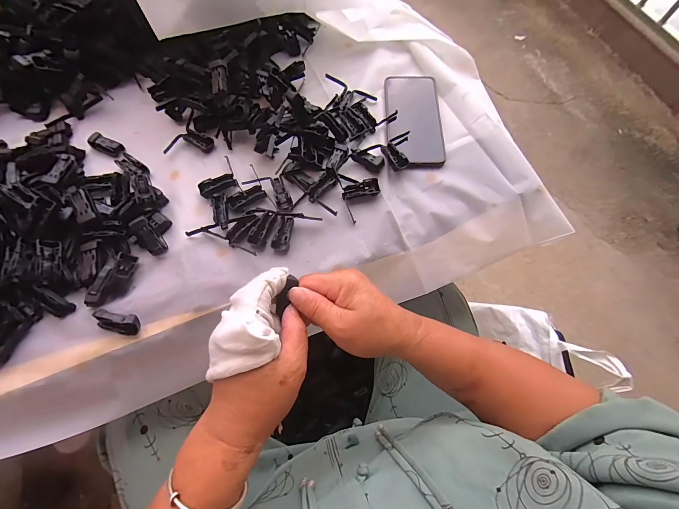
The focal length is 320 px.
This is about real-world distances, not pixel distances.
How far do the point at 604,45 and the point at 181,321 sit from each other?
1.990m

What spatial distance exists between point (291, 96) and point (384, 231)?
207 mm

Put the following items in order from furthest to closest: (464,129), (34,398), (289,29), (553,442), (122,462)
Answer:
(289,29), (464,129), (122,462), (34,398), (553,442)

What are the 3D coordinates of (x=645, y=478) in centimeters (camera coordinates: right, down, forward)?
(18.5, 13.5, 19.5)

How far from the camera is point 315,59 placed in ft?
1.735

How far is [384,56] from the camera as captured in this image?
51.6 centimetres

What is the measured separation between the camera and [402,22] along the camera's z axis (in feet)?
1.783

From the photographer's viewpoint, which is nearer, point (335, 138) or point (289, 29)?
point (335, 138)

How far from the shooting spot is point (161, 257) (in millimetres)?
392

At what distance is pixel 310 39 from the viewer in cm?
54.1

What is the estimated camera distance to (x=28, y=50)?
1.454 ft

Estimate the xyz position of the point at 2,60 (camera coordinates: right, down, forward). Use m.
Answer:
(-0.452, -0.260, 0.434)

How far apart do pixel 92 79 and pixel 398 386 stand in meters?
0.608

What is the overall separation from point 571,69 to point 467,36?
444 mm

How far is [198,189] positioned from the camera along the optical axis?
0.420 meters

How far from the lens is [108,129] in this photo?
473mm

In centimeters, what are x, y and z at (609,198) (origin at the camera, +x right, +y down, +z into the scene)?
(89.2, -18.6, 106.9)

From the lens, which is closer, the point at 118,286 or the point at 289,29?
the point at 118,286

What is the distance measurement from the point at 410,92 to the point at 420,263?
0.900 ft

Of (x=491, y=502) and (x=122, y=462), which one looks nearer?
(x=491, y=502)

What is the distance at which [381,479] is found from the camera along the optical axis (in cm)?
24.0

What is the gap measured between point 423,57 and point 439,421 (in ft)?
1.666

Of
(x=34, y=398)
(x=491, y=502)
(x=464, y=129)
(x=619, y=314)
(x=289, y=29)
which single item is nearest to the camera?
(x=491, y=502)
